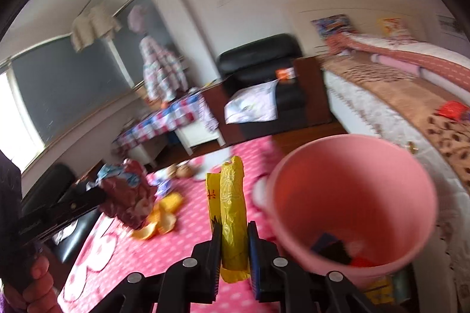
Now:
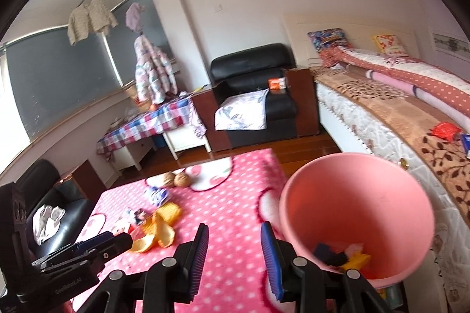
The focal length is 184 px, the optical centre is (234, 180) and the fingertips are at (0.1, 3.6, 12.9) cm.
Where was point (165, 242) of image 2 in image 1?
[165, 229]
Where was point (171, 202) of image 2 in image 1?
[174, 193]
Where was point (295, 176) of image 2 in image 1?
[286, 161]
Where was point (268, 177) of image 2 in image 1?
[265, 163]
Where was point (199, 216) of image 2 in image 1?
[199, 204]
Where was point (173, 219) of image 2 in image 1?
[175, 208]
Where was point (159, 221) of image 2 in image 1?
[162, 210]
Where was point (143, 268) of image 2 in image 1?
[146, 253]
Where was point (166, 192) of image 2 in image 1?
[169, 183]
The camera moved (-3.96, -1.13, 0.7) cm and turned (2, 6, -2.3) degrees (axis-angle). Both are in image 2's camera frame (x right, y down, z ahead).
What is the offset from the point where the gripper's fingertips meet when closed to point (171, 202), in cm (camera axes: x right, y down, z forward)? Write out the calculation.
Match in image 1: (174, 193)
Lens distortion: small
Without the rotation = (174, 193) rotated by (-2, -6, 2.3) degrees = (151, 197)
Parallax in x = 151 - 171 = -20 px
Pixels from centre = 151 - 234 = -83 px
Depth = (focal length * move right - pixels from centre * move ahead) / parallax = (184 * (-3.96) - (-83) * 0.7) / (-20) = (-728.64 - (-58.1)) / (-20) = -670.54 / (-20) = 33.5 cm
Right of the camera: about -11.9 cm
Down from the camera: about 4.3 cm
Offset = (right, down, depth) - fingertips = (-11.9, 4.3, 33.5) - (0.1, 3.6, 12.9) = (-12.0, 0.7, 20.6) cm
Is that point where the fingertips would close? no
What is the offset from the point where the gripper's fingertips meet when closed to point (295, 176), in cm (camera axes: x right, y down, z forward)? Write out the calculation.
Match in image 1: (286, 161)
Lens distortion: small
Without the rotation = (286, 161) rotated by (-2, -6, 2.3) degrees = (266, 170)
Parallax in x = 266 - 295 = -29 px
Pixels from centre = 266 - 234 = 32 px
Depth = (focal length * move right - pixels from centre * move ahead) / parallax = (184 * (-3.96) - 32 * 0.7) / (-29) = (-728.64 - 22.4) / (-29) = -751.04 / (-29) = 25.9 cm
Right of the camera: about 9.1 cm
Down from the camera: about -0.6 cm
Offset = (right, down, depth) - fingertips = (9.1, -0.6, 25.9) - (0.1, 3.6, 12.9) = (9.0, -4.2, 13.0) cm
Is that point where the fingertips would close? no
